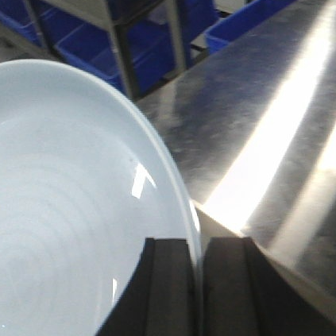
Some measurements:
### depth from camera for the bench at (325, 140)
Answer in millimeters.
I'd estimate 449 millimeters.

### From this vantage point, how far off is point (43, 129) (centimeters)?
I'd estimate 18.8 centimeters.

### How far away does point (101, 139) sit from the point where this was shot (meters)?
Close to 0.172 meters.

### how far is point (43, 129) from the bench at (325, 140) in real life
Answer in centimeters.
About 35.5 centimeters.

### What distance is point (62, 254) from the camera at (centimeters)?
Roughly 17.5 centimeters.

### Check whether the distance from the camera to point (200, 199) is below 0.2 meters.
no

